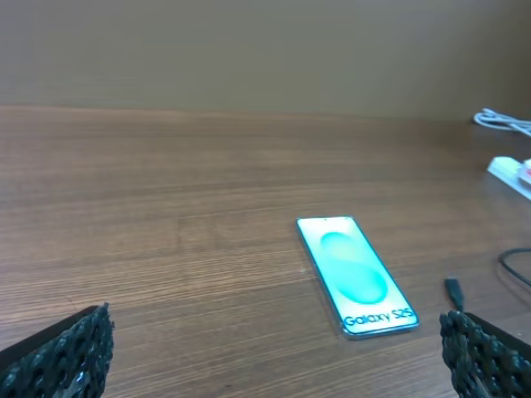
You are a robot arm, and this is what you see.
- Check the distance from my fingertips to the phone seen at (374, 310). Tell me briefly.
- The phone lies roughly 228 mm from the fingertips.
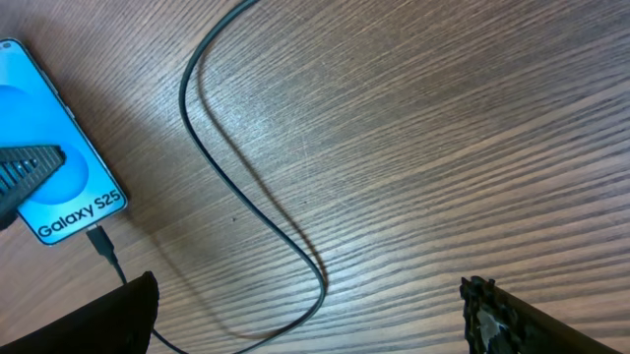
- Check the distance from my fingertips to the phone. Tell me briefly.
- The phone lies roughly 251 mm from the fingertips.
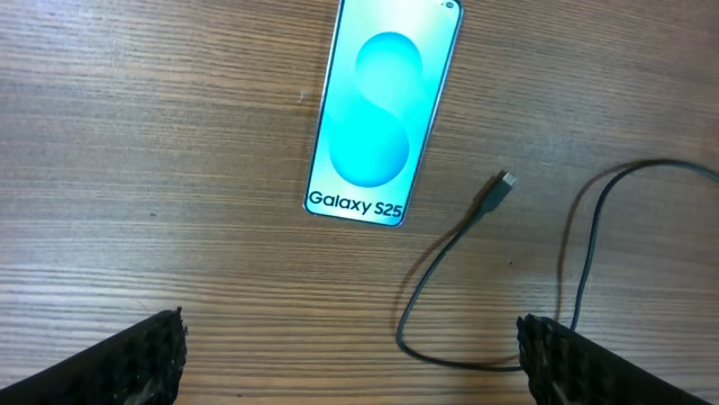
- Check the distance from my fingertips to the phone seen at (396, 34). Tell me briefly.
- The phone lies roughly 176 mm from the fingertips.
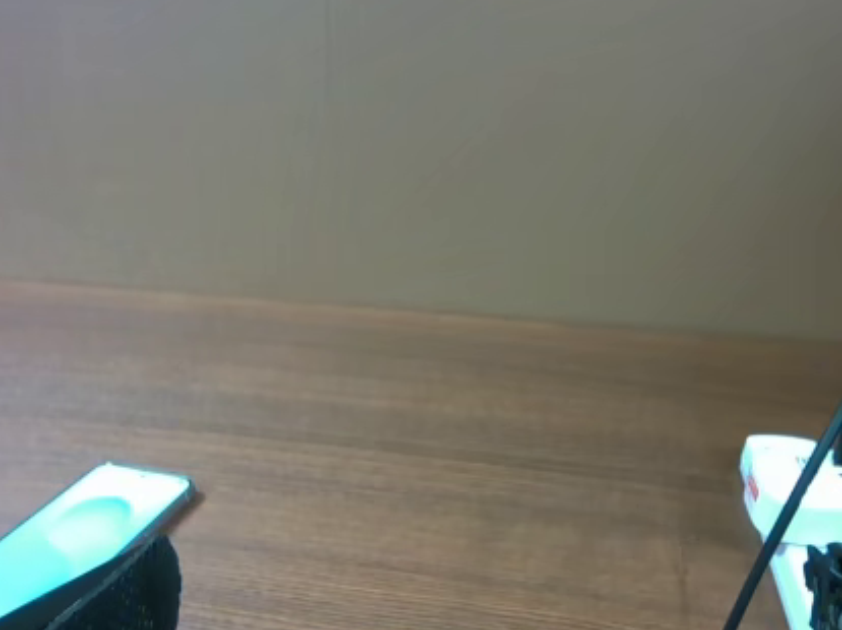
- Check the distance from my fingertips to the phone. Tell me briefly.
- The phone lies roughly 347 mm from the fingertips.
